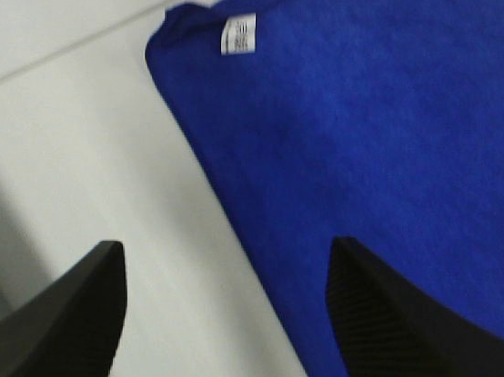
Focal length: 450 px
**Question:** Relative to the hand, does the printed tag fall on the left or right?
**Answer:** right

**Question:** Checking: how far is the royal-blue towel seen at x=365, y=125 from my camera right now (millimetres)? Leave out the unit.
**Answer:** 330

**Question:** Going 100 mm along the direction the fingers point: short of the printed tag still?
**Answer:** yes

